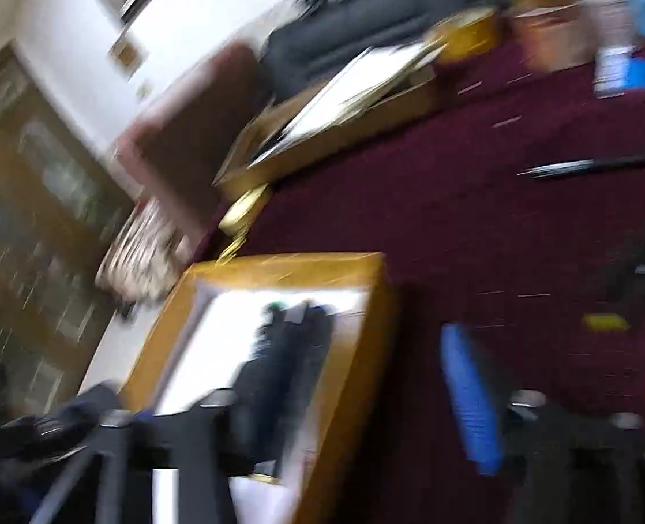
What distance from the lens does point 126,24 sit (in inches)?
67.26

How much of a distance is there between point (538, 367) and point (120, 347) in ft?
8.966

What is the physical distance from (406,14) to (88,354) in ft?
10.658

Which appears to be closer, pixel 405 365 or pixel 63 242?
pixel 405 365

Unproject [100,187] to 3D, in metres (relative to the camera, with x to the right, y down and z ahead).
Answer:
(-2.099, -0.648, 2.796)

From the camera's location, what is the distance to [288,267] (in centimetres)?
28.9

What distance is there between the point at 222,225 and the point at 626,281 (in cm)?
44.3

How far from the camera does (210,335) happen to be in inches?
13.24

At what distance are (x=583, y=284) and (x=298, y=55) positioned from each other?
63.32 inches

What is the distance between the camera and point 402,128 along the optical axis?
0.397 m

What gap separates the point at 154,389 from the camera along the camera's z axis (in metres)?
0.314

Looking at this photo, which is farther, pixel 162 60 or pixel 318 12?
pixel 162 60

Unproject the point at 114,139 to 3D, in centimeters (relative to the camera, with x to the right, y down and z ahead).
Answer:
(-190.3, -104.4, 265.1)

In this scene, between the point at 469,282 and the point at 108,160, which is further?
the point at 108,160

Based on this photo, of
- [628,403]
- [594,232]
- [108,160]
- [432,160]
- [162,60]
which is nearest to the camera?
[628,403]

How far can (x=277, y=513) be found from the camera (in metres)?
0.182

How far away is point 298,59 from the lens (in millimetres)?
1445

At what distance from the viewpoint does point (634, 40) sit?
23.1 cm

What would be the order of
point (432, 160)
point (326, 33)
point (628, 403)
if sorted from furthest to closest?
point (326, 33)
point (432, 160)
point (628, 403)

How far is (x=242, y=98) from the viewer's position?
1592 millimetres

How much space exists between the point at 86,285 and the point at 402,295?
3183 millimetres

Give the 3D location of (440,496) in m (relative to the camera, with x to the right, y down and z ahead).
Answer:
(0.057, 0.125, 0.150)

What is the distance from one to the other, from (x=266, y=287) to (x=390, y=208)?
135mm
